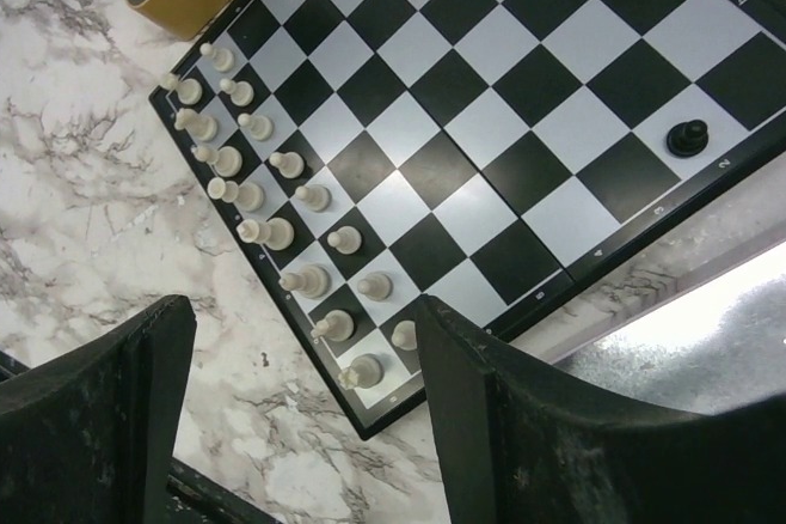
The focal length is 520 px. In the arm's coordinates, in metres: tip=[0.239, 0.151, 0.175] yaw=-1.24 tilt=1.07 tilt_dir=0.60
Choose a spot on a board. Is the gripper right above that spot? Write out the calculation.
Board: at (477, 80)
Where the gripper would land: (433, 308)
Error right in the picture ≈ 0.030 m
Error up in the picture ≈ 0.120 m
Picture right, in the arm's axes = (cos(yaw), sin(yaw)) = (cos(-1.24), sin(-1.24)) = (0.325, -0.946)
Picture up, in the arm's axes = (-sin(yaw), cos(yaw)) = (0.946, 0.325)
Move = error right * picture right + error up * picture up = 0.030 * (0.325, -0.946) + 0.120 * (0.946, 0.325) = (0.123, 0.011) m
New position = tip + move = (0.239, 0.151) + (0.123, 0.011) = (0.362, 0.162) m
Length of the move = sqrt(0.123^2 + 0.011^2) = 0.123 m
Lined up (within 0.02 m)? 0.123 >= 0.02, so no
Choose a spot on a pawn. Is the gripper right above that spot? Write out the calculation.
Pawn: at (238, 90)
Where the gripper would land: (433, 308)
Error right in the picture ≈ -0.118 m
Error up in the picture ≈ 0.142 m
Picture right, in the arm's axes = (cos(yaw), sin(yaw)) = (cos(-1.24), sin(-1.24)) = (0.325, -0.946)
Picture up, in the arm's axes = (-sin(yaw), cos(yaw)) = (0.946, 0.325)
Move = error right * picture right + error up * picture up = -0.118 * (0.325, -0.946) + 0.142 * (0.946, 0.325) = (0.096, 0.158) m
New position = tip + move = (0.239, 0.151) + (0.096, 0.158) = (0.335, 0.309) m
Length of the move = sqrt(0.096^2 + 0.158^2) = 0.185 m
Lined up (within 0.02 m)? 0.185 >= 0.02, so no
